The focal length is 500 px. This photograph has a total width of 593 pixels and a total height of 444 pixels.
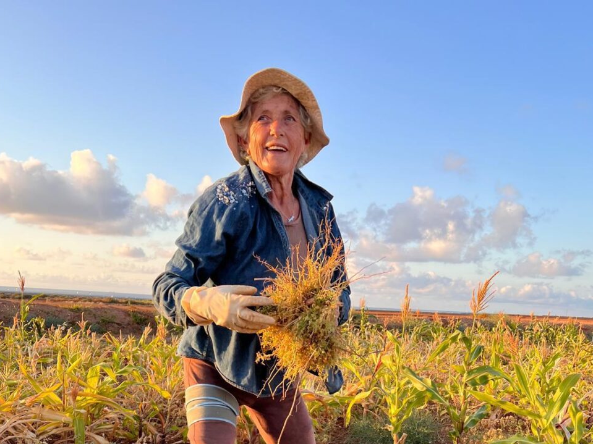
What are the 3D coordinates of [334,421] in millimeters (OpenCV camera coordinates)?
(261, 1388, 3486)

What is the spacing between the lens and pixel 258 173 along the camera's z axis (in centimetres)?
217

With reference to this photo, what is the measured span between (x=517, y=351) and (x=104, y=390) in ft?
8.61

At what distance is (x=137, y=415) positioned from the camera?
125 inches

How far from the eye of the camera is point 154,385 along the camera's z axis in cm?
316

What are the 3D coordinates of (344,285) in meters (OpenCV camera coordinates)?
(0.17, 0.22, 1.75)

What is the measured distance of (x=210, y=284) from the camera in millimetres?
2082

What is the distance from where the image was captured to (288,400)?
217 centimetres

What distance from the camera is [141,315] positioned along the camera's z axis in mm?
10431

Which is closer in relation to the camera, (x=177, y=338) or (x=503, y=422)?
(x=503, y=422)

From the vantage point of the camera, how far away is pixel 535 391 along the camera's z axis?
272 centimetres

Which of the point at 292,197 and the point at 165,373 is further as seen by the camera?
the point at 165,373

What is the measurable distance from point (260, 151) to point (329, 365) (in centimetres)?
97

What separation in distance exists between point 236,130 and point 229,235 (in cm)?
60

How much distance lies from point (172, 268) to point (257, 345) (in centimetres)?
45

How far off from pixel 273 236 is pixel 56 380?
6.98ft

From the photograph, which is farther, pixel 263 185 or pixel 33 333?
pixel 33 333

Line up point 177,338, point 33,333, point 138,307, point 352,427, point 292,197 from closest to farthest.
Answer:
1. point 292,197
2. point 352,427
3. point 177,338
4. point 33,333
5. point 138,307

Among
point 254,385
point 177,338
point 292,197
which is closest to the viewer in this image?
point 254,385

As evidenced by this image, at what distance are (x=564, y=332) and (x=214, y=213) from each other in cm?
832

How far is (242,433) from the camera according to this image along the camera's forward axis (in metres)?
3.09

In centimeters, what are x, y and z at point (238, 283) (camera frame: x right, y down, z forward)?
(-24, 25, 204)

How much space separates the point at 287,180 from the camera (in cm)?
230
